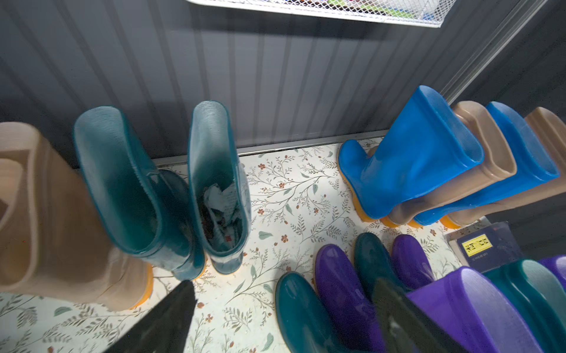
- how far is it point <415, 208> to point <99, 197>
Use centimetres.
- 50.7 cm
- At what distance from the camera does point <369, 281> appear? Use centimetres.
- 38.4 cm
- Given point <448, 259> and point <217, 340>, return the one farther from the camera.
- Point <448, 259>
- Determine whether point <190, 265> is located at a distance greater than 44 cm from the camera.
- No
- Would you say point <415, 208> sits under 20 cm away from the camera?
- No
